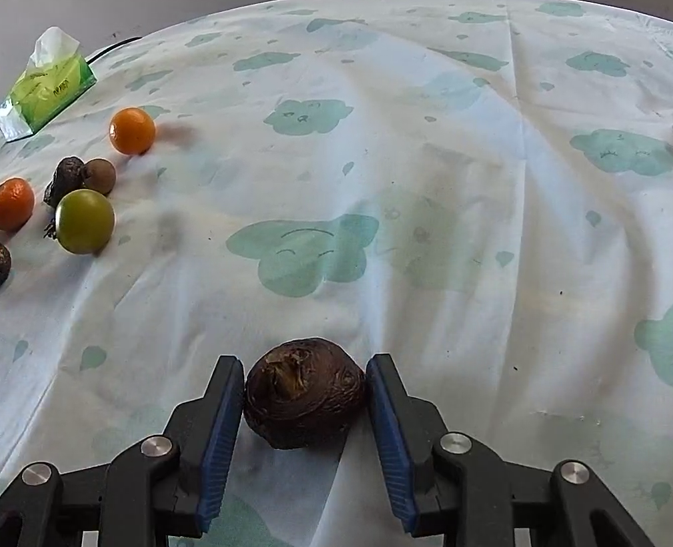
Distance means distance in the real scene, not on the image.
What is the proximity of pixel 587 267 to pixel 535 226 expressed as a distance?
0.095 ft

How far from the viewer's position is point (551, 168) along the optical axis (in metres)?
0.175

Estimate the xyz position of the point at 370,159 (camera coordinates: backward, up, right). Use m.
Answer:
(-0.204, 0.058, 0.018)

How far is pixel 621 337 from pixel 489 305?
5.2 cm

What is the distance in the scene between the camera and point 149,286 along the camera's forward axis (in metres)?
0.174

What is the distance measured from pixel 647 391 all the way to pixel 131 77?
0.566 metres

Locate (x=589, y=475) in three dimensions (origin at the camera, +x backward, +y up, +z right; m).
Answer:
(-0.068, -0.043, 0.055)

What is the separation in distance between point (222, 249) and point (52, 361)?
0.318ft

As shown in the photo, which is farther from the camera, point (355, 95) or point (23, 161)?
point (23, 161)

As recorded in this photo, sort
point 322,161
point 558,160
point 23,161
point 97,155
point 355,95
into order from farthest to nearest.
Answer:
point 23,161
point 97,155
point 355,95
point 322,161
point 558,160

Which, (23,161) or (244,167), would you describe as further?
(23,161)

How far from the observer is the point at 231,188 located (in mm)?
211

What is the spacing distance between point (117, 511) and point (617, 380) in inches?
5.58

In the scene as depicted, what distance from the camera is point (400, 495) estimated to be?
77 mm

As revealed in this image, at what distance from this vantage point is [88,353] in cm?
15.2

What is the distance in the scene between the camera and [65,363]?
149 mm

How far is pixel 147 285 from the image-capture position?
6.87 inches

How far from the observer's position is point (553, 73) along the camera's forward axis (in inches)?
9.79

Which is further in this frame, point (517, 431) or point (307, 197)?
point (307, 197)

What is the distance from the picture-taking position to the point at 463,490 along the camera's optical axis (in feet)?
0.222

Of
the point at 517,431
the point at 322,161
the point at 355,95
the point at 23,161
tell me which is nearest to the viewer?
the point at 517,431

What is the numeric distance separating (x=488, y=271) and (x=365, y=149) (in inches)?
3.92

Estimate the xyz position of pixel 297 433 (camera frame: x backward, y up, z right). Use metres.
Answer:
(-0.106, -0.044, -0.010)
